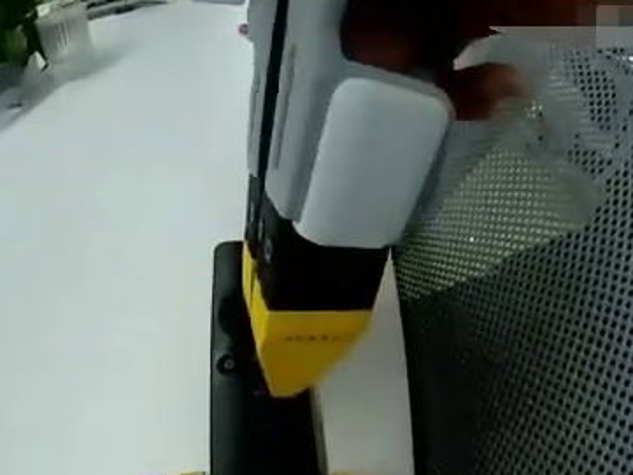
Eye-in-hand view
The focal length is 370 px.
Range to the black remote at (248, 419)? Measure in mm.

103

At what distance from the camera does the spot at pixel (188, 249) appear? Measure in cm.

19.6

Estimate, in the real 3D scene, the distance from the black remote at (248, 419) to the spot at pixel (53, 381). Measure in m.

0.106

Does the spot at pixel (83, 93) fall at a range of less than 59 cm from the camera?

Yes

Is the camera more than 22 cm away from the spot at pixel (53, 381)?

No

